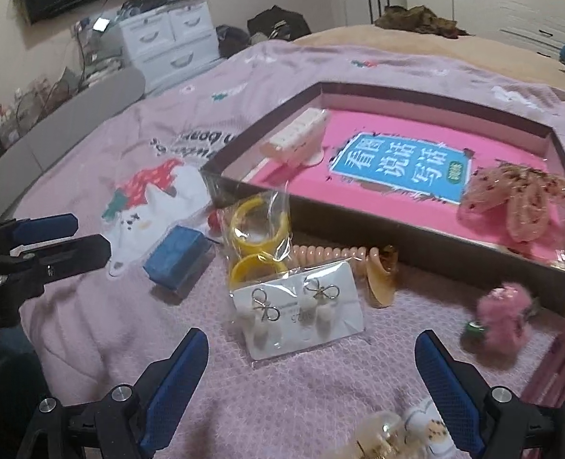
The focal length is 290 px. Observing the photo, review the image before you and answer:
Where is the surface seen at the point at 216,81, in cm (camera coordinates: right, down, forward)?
(-14.5, -31.6, 55.8)

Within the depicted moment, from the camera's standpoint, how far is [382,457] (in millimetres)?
83

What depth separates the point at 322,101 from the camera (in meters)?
0.366

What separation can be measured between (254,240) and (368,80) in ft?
1.210

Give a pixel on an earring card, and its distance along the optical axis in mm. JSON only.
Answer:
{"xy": [299, 315], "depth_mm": 143}

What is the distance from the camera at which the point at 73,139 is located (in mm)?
965

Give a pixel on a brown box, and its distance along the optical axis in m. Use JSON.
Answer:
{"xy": [409, 234], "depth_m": 0.153}

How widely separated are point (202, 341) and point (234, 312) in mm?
63

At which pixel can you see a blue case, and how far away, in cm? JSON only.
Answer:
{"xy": [175, 259], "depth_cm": 18.1}

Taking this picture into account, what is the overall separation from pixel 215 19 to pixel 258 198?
2177 millimetres

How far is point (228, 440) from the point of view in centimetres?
11.4

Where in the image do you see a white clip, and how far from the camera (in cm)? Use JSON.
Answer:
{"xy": [297, 135], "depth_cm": 24.7}

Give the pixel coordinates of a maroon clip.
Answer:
[561, 367]

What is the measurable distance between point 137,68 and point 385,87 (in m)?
1.302

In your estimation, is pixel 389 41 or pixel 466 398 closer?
pixel 466 398

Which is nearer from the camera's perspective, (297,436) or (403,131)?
(297,436)

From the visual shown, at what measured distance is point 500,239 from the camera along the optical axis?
169 millimetres

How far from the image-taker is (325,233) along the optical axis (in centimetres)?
19.4

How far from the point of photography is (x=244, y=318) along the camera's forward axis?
5.67 inches

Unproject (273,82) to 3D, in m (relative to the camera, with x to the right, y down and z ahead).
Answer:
(-0.021, -0.257, 0.468)

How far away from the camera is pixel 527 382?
3.86 inches

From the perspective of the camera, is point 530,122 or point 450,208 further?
point 530,122

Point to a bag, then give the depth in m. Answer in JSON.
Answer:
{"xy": [256, 239], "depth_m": 0.177}
